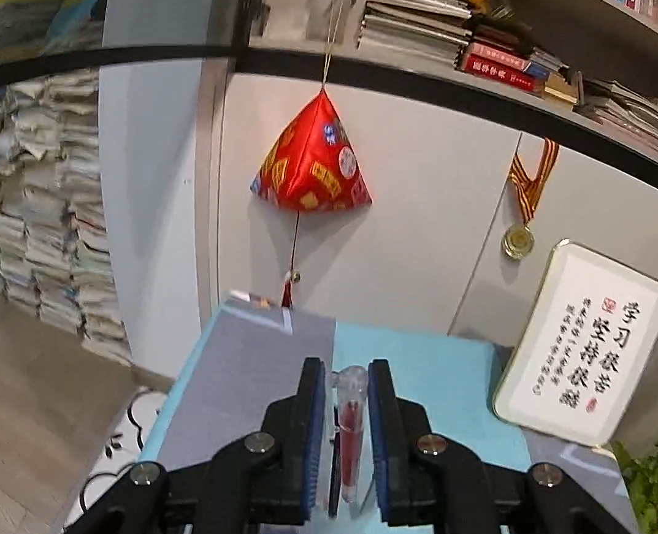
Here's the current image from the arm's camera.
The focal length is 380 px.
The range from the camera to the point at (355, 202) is 61.5 centimetres.
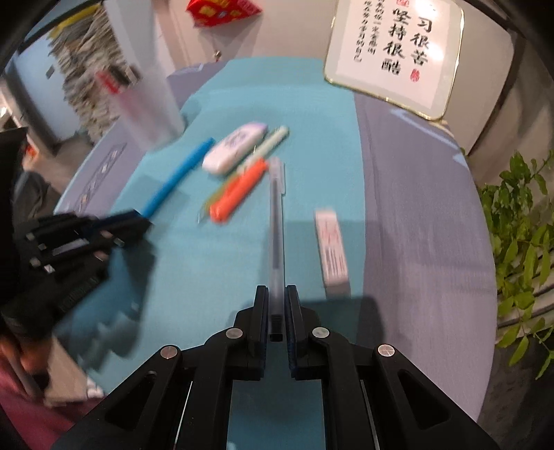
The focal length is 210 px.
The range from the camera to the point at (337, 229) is 13.9 centimetres.
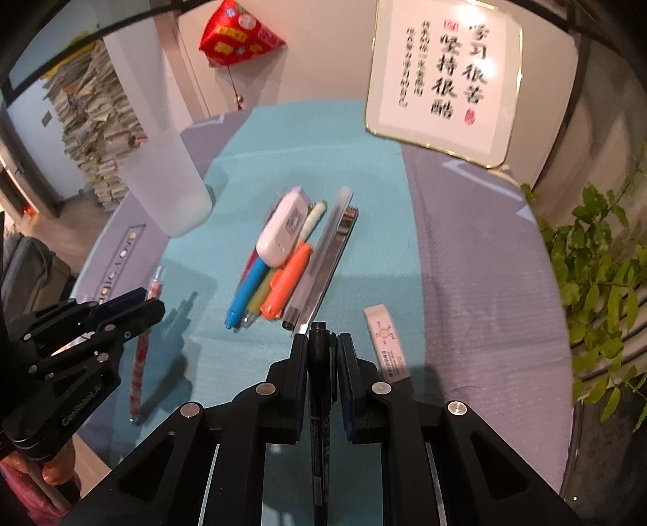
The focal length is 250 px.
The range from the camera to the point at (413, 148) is 26.6 centimetres.
